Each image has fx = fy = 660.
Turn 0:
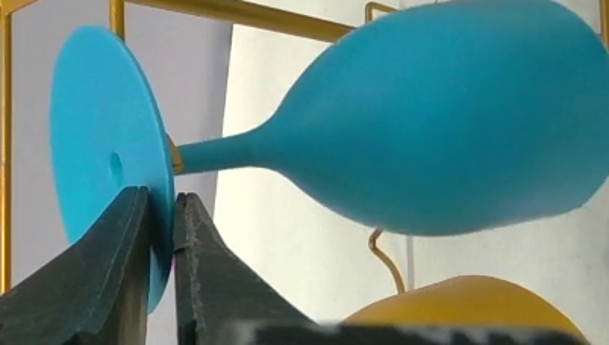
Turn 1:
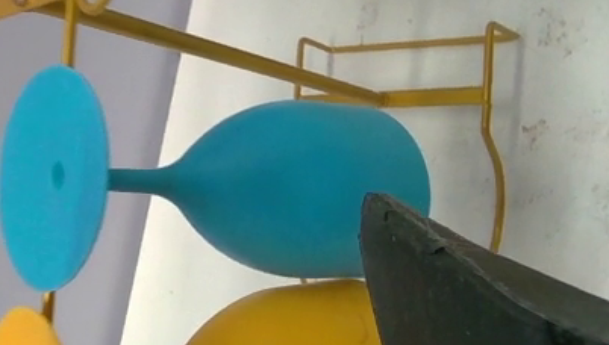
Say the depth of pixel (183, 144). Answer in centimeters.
64.3 centimetres

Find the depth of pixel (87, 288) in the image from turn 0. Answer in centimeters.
8.5 centimetres

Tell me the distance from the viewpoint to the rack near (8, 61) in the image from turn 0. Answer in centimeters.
23.3 centimetres

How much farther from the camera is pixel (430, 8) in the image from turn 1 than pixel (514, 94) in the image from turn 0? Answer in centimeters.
32.0 centimetres

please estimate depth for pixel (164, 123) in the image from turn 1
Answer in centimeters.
67.0 centimetres

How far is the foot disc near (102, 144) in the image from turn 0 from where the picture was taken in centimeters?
15.7 centimetres

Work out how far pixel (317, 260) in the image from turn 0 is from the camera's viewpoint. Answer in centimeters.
55.1 centimetres

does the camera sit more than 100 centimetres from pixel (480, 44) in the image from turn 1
no

